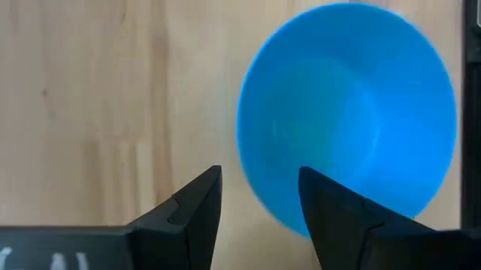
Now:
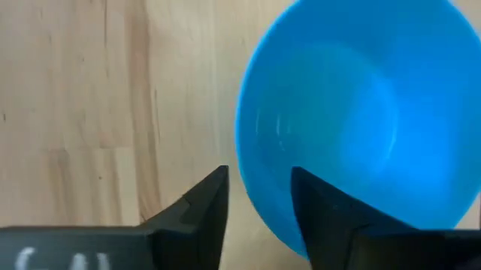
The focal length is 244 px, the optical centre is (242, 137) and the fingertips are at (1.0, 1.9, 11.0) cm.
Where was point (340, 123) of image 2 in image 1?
[331, 126]
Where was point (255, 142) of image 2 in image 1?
[254, 140]
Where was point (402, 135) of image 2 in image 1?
[385, 137]
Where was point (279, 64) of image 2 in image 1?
[276, 74]
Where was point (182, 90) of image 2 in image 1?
[193, 94]
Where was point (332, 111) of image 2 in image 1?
[323, 115]
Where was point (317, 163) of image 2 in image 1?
[311, 159]
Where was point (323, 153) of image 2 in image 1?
[316, 151]
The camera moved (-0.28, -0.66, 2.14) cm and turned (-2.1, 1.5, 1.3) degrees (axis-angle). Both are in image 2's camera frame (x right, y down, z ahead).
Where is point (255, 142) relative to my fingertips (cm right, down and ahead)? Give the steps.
Same point in image 1: (254, 140)
Lens distortion: small, but the parallax is too slight for a reliable depth
Depth ≈ 12.3 cm
Right of the camera = (x - centre x) · depth / focal length = (255 - 242) · 12.3 / 244 = 0.7 cm
Down from the camera = (y - centre y) · depth / focal length = (142 - 137) · 12.3 / 244 = 0.3 cm
From the fingertips = (right, down, depth) - fingertips = (0.7, 0.3, 12.3) - (1.0, 1.9, 11.0) = (-0.3, -1.6, 1.3) cm
Between the fingers? no
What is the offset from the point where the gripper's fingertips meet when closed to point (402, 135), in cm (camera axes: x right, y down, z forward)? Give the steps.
Same point in image 1: (385, 137)
Lens distortion: small
Without the rotation = (385, 137) rotated by (2.1, -1.5, -1.3) degrees = (377, 125)
Disparity in x = 377 - 402 = -25 px
Pixels from centre = 377 - 242 = 135 px
Depth = (focal length · move right - pixels from centre · move ahead) / disparity = (244 · (-0.28) - 135 · 2.14) / (-25) = (-68.32 - 288.9) / (-25) = -357.22 / (-25) = 14.3 cm
Right of the camera = (x - centre x) · depth / focal length = (402 - 242) · 14.3 / 244 = 9.4 cm
Down from the camera = (y - centre y) · depth / focal length = (135 - 137) · 14.3 / 244 = -0.1 cm
From the fingertips = (right, down, depth) - fingertips = (9.4, -0.1, 14.3) - (1.0, 1.9, 11.0) = (8.4, -2.0, 3.3) cm
Between the fingers? no
